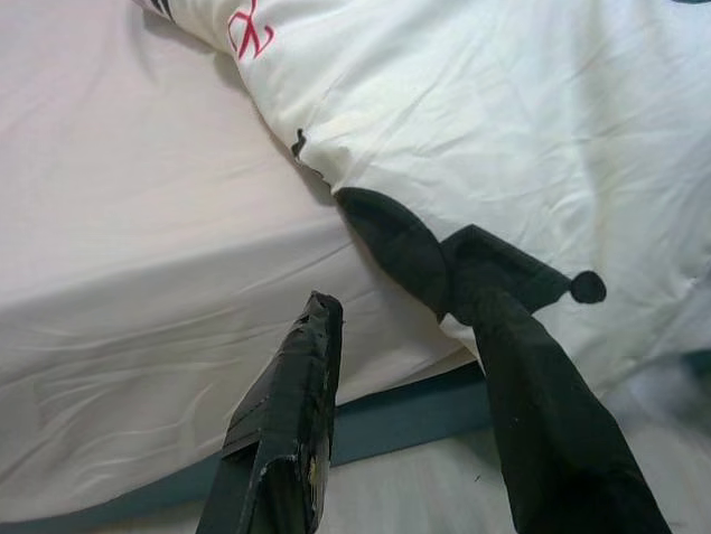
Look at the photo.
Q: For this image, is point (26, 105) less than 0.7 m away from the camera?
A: Yes.
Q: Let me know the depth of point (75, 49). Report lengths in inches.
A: About 19.1 in.
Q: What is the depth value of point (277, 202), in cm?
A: About 29.2 cm.
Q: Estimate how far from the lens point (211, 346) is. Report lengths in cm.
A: About 30.6 cm.
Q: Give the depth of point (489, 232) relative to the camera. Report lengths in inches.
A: About 9.6 in.
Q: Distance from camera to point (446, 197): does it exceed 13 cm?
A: Yes.
